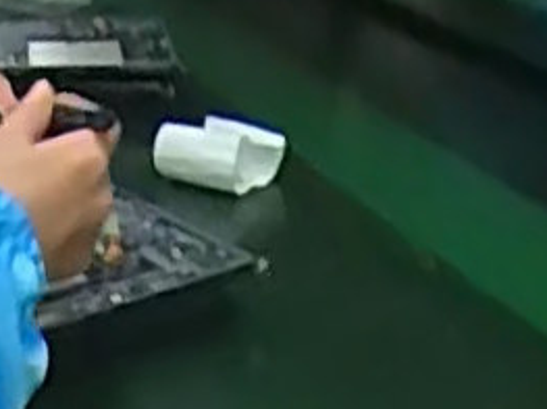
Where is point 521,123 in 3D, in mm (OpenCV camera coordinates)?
(294, -97, 1645)

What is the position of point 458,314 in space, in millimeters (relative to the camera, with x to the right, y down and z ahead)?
(105, 62, 788)

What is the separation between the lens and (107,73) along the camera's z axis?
1049 mm

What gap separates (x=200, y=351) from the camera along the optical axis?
0.716 metres

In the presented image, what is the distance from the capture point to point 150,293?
0.690 metres

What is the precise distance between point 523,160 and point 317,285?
90.3 centimetres

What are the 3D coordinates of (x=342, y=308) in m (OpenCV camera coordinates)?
(0.040, 0.060, 0.804)

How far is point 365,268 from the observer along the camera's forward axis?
84.0 cm

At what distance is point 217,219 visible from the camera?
2.877 feet

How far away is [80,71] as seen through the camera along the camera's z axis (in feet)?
3.430

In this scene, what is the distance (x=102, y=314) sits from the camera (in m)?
0.677

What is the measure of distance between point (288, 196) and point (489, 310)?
0.172 metres

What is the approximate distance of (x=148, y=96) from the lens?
1031 millimetres

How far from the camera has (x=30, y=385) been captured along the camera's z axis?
1.875 ft
